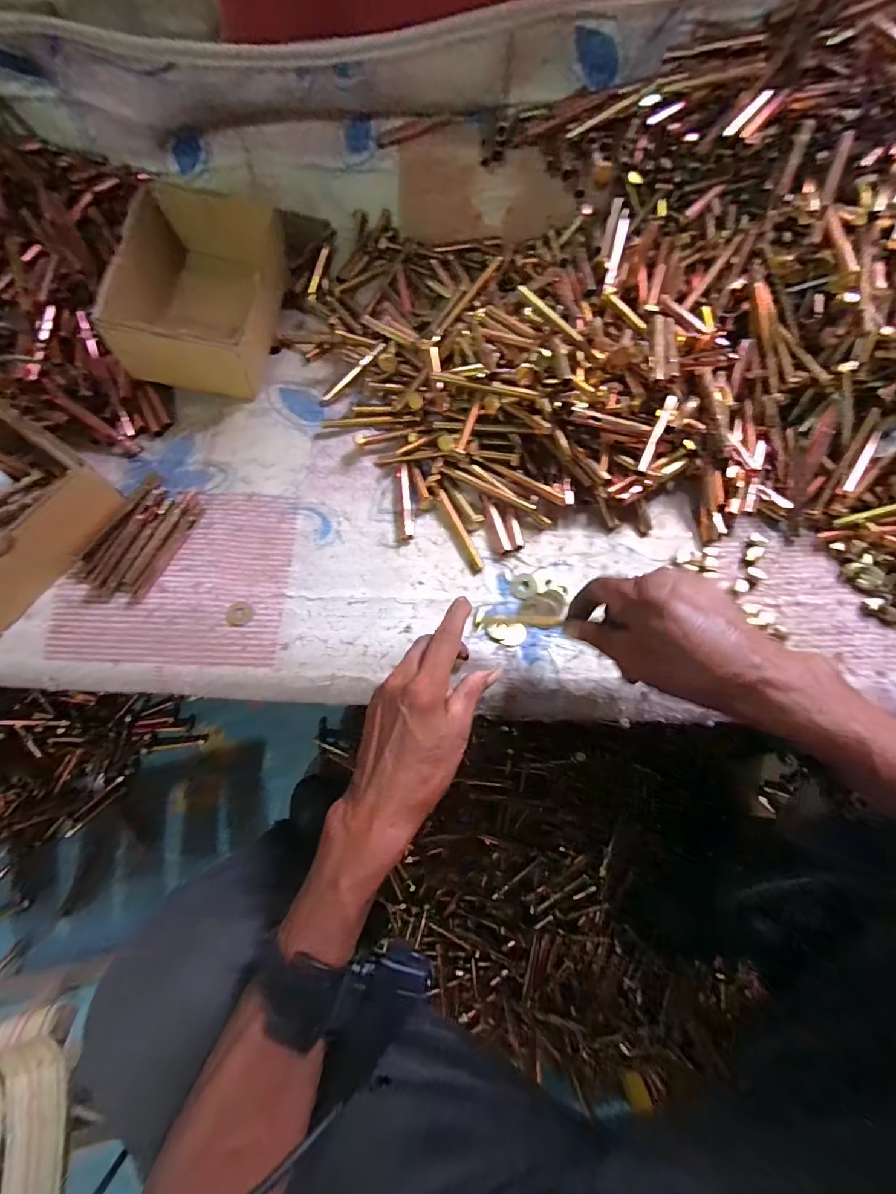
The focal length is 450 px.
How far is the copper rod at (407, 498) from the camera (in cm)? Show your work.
Endpoints: (404, 464), (409, 540)
Real size ≈ 7.4 cm
Size in the image = √((409 − 404)² + (540 − 464)²) = 76 px
Distance from the camera = focal length × real size / size in the image = 450 × 7.4 / 76 = 43.8 cm
